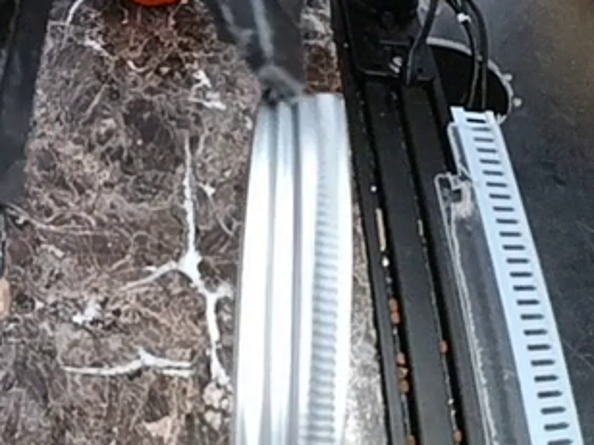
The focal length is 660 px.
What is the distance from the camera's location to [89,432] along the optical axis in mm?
328

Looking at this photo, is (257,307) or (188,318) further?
(188,318)

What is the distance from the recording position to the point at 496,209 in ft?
1.53

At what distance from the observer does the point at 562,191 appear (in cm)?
48.8

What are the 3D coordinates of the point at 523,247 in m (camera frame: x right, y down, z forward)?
(0.160, 0.020, 0.452)

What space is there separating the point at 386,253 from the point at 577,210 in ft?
0.54

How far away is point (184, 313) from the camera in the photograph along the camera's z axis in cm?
37.9

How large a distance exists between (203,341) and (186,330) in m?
0.01

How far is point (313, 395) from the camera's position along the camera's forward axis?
2.81 inches

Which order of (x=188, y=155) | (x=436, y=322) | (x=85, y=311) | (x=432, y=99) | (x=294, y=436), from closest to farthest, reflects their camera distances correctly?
(x=294, y=436) < (x=85, y=311) < (x=436, y=322) < (x=188, y=155) < (x=432, y=99)

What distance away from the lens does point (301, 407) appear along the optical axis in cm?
7.1

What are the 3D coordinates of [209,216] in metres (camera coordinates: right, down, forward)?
(-0.056, -0.003, 0.420)

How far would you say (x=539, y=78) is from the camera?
563mm

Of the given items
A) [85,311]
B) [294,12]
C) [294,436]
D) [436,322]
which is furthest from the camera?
[436,322]

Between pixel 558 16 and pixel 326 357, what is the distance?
2.175 ft

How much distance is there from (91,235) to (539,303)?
0.29 meters

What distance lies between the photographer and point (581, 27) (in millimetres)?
631

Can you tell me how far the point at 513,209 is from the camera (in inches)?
18.47

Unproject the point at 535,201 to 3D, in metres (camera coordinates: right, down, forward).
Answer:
(0.179, -0.013, 0.477)

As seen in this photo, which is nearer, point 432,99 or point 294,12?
point 294,12

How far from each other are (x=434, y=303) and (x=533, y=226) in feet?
0.35

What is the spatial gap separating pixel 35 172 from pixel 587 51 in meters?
0.52
